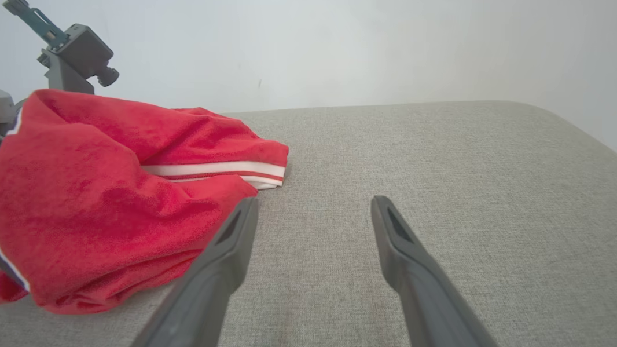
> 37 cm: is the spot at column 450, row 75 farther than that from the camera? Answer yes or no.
yes
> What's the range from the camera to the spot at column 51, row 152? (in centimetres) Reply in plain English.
The depth is 15 cm.
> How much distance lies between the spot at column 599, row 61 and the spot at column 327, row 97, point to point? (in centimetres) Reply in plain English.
Looks like 53 cm.
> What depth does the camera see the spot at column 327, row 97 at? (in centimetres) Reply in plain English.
It's 59 cm away.
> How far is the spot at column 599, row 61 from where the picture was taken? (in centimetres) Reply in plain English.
Around 50 cm.
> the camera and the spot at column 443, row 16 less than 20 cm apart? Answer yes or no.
no
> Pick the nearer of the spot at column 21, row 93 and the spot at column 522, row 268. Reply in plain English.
The spot at column 522, row 268, it seems.
